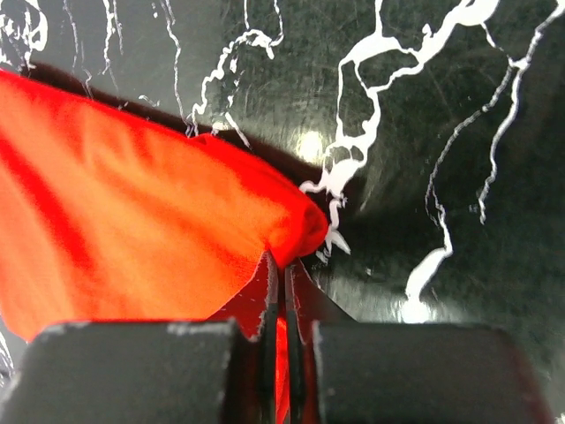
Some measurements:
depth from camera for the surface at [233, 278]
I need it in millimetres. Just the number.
154
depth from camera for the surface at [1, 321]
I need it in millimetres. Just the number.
346
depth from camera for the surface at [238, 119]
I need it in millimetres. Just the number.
146
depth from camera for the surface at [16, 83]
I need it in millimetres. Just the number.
188
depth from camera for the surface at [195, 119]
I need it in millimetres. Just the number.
157
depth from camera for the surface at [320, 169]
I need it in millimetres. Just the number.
136
